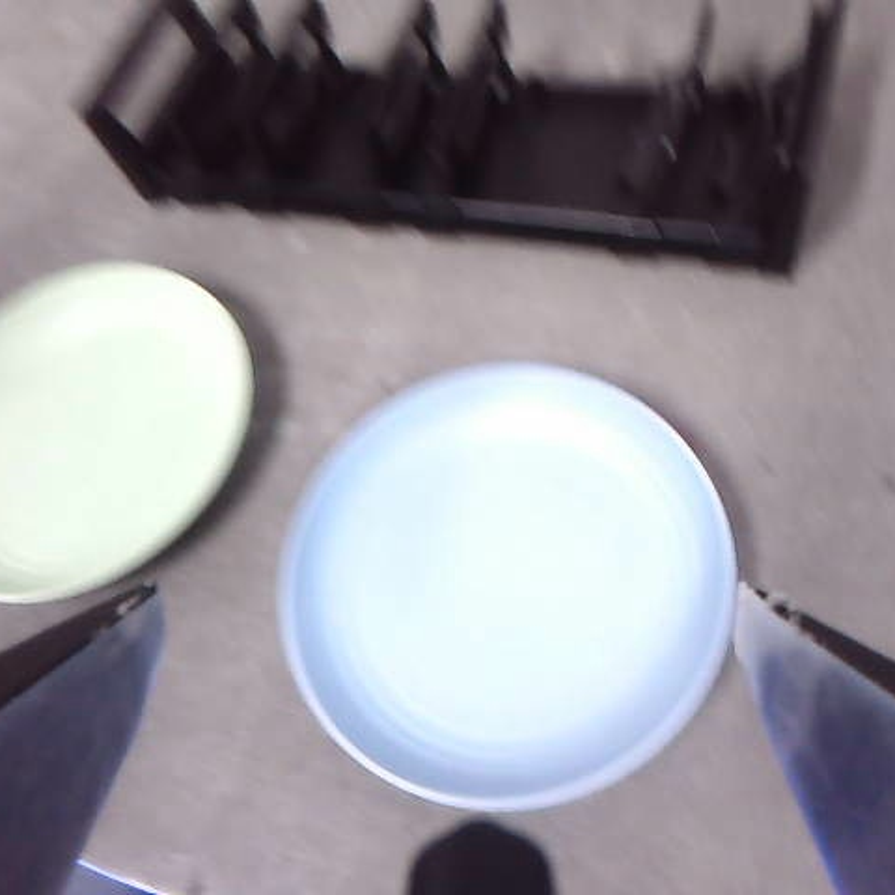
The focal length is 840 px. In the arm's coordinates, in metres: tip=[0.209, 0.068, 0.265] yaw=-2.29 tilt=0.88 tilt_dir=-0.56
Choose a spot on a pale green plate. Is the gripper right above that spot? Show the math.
Pale green plate: at (75, 427)
Spot straight below the gripper: (581, 812)
Gap right in the image ≈ -0.270 m
Gap up in the image ≈ 0.201 m
Image right, in the arm's axes = (cos(yaw), sin(yaw)) = (cos(-2.29), sin(-2.29)) = (-0.659, -0.752)
Image up, in the arm's axes = (-sin(yaw), cos(yaw)) = (0.752, -0.659)
Move = gap right · image right + gap up · image up = -0.270 · (-0.659, -0.752) + 0.201 · (0.752, -0.659) = (0.329, 0.071) m
New position = tip + move = (0.209, 0.068) + (0.329, 0.071) = (0.538, 0.139) m
Length of the move = √(0.329² + 0.071²) = 0.337 m
Lined up (within 0.02 m)? 0.337 ≥ 0.02, so no
